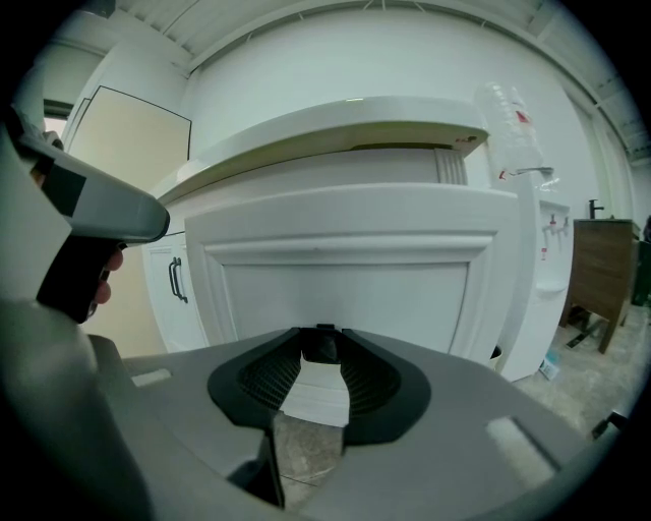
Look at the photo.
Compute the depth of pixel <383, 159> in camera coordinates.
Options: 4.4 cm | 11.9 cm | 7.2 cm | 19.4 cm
19.4 cm
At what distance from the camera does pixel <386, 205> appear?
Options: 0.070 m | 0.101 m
0.101 m
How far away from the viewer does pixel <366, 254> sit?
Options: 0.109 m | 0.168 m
0.109 m
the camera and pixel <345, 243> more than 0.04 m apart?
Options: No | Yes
Yes
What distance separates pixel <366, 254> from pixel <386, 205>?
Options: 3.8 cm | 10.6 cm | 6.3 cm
3.8 cm
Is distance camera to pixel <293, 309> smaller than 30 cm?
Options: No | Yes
Yes
